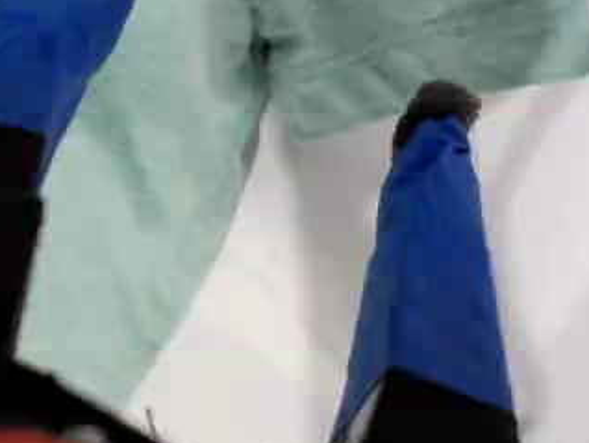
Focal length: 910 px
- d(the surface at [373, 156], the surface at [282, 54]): 3.8 cm
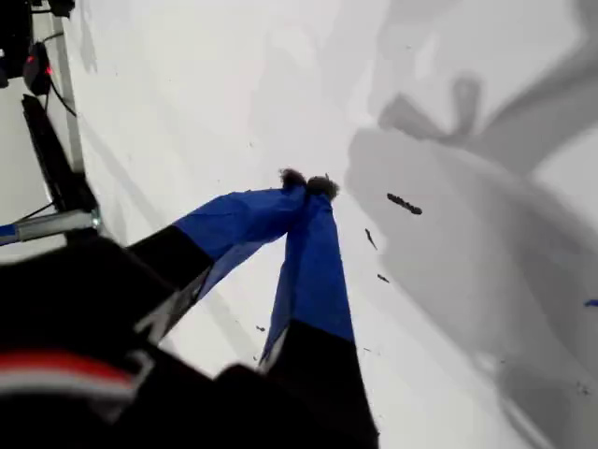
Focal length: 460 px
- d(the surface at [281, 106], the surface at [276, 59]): 1.9 cm
